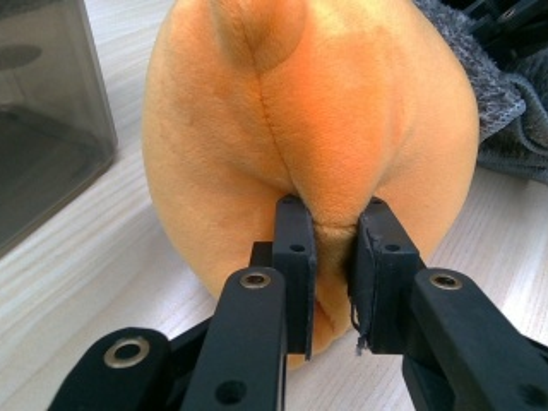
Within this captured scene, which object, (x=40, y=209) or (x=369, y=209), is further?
(x=40, y=209)

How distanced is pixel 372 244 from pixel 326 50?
4.3 cm

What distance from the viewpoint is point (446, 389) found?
63 millimetres

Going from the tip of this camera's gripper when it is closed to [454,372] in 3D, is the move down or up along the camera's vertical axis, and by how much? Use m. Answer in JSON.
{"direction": "down", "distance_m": 0.018}

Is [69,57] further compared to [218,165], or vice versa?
[69,57]

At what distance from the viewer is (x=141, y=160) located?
22.9cm

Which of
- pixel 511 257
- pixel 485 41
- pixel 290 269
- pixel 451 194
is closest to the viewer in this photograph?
pixel 290 269

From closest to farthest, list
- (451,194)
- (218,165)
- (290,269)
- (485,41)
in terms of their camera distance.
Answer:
1. (290,269)
2. (218,165)
3. (451,194)
4. (485,41)

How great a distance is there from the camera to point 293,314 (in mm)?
81

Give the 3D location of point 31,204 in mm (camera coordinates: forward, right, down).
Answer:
(186, -117, 0)

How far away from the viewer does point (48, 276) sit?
0.174 m

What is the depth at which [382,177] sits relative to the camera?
0.315 feet

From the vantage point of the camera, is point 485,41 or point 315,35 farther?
point 485,41

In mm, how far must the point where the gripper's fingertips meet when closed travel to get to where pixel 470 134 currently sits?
53

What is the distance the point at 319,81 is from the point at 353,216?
0.033 meters

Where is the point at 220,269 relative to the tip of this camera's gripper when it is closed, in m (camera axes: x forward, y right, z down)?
(0.007, -0.034, 0.014)

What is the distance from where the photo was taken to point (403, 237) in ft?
0.264

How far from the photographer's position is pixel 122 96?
276mm

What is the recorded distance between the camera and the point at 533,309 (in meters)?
0.158

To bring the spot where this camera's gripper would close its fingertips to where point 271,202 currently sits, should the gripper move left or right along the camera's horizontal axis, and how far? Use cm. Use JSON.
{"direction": "left", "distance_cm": 1.8}

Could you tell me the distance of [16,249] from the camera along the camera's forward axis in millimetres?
184

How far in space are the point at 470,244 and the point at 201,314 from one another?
0.447 ft

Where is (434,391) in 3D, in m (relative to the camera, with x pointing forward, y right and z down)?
(0.064, 0.029, 0.033)

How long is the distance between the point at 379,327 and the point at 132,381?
5.0 cm

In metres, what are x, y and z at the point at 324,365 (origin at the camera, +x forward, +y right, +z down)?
(0.146, 0.020, 0.063)

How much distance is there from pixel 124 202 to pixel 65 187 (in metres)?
0.030

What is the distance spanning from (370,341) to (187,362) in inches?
1.55
